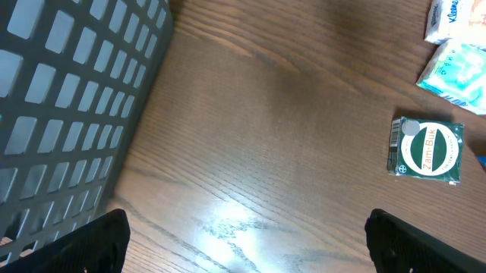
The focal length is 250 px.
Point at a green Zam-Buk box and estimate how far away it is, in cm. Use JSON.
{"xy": [426, 140], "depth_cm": 25.6}
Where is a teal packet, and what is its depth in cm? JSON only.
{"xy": [452, 76], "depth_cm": 25.2}
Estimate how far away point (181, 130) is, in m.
0.318
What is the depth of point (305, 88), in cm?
30.0
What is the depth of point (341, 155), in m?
0.290
